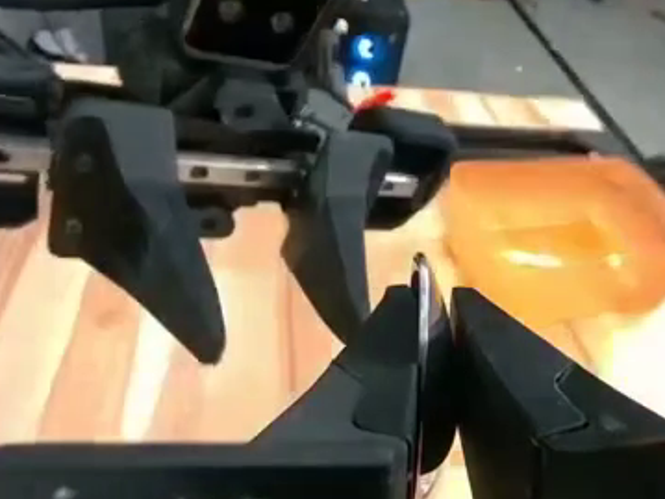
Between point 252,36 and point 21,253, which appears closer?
point 252,36

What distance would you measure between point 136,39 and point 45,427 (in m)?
0.237

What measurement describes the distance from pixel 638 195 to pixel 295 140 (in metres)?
0.397

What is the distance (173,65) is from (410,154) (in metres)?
0.099

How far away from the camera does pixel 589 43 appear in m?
3.343

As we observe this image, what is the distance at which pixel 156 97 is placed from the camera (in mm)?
209

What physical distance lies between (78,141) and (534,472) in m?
0.157

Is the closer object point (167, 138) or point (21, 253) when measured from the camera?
point (167, 138)

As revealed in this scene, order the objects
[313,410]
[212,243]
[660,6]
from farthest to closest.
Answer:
1. [660,6]
2. [212,243]
3. [313,410]

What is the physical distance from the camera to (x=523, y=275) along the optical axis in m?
0.410

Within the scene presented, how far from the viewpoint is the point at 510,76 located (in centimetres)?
281.1

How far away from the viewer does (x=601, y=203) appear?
1.807 ft

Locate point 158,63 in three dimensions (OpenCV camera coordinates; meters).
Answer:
(-0.060, -0.065, 0.212)

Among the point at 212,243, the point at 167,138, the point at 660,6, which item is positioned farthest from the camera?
the point at 660,6

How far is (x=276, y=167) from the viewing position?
9.01 inches

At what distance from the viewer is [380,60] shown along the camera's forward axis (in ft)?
6.504

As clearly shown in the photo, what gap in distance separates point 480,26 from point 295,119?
11.188 feet

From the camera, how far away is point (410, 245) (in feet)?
1.675

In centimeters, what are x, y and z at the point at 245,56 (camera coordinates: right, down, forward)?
(-3.1, -6.9, 21.4)

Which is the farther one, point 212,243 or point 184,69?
point 212,243

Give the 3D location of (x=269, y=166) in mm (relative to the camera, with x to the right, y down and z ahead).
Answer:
(-23, -31, 227)

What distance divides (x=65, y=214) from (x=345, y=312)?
9.1 cm

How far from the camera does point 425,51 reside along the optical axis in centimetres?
292.6
